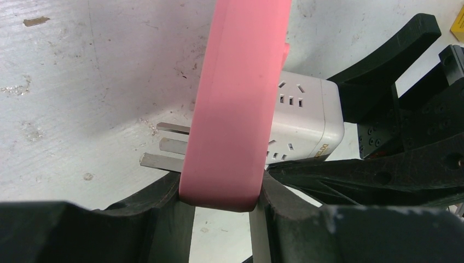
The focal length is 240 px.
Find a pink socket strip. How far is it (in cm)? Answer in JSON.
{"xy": [222, 169], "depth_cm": 10.2}
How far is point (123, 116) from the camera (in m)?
0.18
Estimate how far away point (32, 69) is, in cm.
14.2
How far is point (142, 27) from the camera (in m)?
0.16
